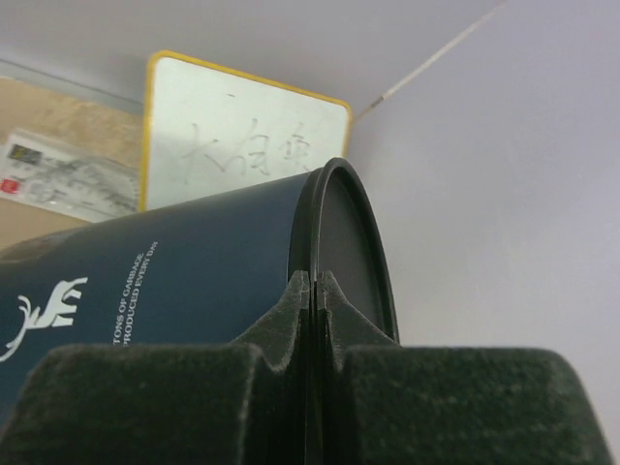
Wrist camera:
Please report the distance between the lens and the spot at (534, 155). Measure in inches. 16.2
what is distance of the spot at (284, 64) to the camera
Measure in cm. 50.8
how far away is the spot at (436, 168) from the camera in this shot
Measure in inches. 19.9
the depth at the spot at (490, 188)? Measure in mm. 445
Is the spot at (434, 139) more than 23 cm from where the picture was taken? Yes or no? yes
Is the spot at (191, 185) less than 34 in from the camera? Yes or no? yes
